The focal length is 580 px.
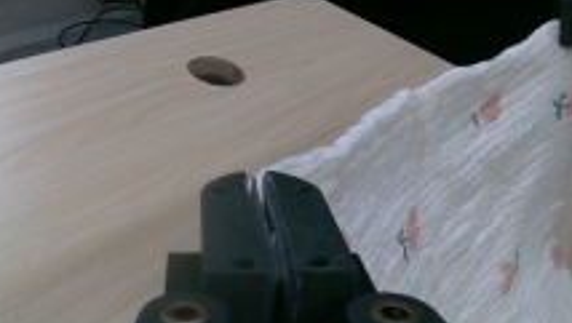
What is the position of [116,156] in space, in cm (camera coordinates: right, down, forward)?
(-11.1, -0.4, 36.7)

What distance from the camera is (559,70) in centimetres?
29.7

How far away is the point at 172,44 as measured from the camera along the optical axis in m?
0.509

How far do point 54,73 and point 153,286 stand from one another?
0.706 feet

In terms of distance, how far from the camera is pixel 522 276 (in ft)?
1.022

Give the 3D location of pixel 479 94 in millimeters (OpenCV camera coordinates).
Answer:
(79, -27, 255)

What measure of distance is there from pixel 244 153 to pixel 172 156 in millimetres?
53

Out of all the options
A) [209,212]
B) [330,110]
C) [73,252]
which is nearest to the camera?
[209,212]

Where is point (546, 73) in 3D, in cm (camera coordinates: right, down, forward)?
(11.9, -4.1, 29.2)

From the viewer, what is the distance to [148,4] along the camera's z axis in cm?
153.8

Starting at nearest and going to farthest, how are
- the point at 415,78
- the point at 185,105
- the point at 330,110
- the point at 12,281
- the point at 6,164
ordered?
the point at 12,281, the point at 6,164, the point at 185,105, the point at 330,110, the point at 415,78

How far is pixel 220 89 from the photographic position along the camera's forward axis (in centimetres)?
46.8

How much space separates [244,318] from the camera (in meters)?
0.077

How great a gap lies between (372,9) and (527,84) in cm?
97.8

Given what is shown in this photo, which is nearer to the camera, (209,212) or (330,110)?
(209,212)

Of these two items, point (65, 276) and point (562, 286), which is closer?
point (65, 276)

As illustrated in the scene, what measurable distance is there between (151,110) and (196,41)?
0.421ft

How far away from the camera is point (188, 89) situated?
455 mm

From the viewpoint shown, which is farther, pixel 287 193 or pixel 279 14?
pixel 279 14

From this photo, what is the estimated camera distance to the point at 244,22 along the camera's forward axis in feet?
1.912

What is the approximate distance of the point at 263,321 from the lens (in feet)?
0.253

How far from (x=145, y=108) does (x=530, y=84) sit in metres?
0.252
